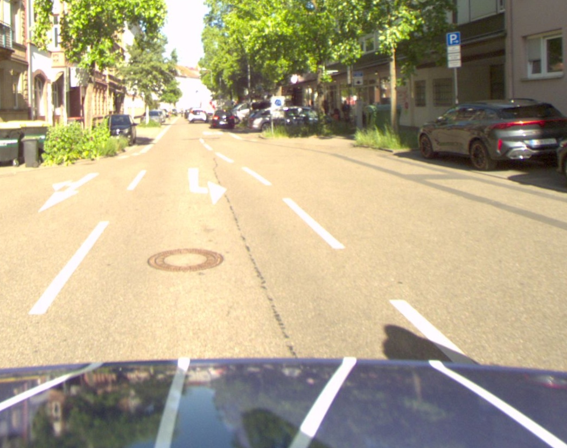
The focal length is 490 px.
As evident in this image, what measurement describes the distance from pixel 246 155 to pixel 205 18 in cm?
5178

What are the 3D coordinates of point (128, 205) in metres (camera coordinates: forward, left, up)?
(8.48, 2.80, 0.28)

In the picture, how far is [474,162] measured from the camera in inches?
492

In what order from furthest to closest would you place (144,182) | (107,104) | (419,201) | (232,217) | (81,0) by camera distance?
(107,104) > (81,0) > (144,182) > (419,201) > (232,217)

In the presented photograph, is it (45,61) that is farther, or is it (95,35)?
(45,61)

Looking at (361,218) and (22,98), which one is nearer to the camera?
(361,218)

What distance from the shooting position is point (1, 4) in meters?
18.0

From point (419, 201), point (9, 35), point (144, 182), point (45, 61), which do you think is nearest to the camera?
point (419, 201)

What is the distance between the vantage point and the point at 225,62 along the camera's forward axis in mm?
61092

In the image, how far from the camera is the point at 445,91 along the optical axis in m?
27.6

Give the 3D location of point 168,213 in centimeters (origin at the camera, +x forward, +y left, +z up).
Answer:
(777, 188, 14)

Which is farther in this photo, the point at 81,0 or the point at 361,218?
the point at 81,0

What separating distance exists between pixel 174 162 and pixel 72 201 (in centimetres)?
632

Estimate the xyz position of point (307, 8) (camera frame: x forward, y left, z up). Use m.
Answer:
(26.32, -1.27, 11.87)

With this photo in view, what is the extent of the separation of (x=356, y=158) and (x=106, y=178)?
800 cm

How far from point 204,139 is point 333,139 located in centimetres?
657

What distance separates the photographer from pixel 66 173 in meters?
13.0

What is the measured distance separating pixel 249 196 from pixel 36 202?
13.4 ft

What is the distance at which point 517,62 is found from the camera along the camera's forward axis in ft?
57.5

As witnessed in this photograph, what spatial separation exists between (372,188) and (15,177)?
931 centimetres

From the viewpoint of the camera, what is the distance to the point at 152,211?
26.0ft

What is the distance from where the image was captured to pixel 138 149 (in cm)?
2033

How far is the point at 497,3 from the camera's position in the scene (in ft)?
70.4
